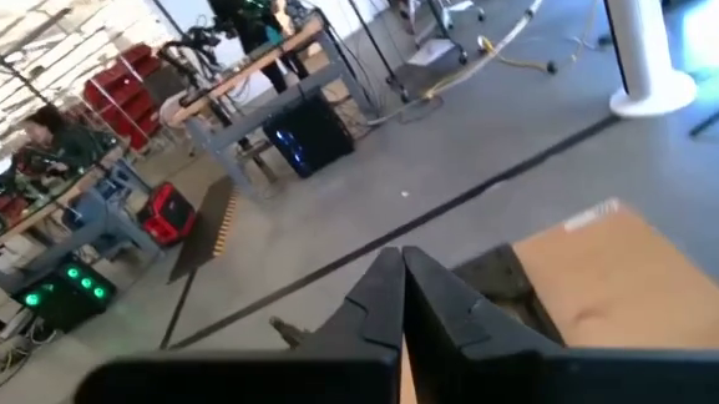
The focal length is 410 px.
Query: Please verify whether the lens is less than 500cm from the surface at (304, 64). Return JSON.
Result: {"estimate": true}
Query: The surface at (72, 362) nearer to the lens than the surface at (469, 8)? Return JSON.
Result: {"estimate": true}
Query: Compute the depth of the surface at (656, 242) in camera coordinates. [centimeters] Return JSON.
Result: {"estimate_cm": 31}
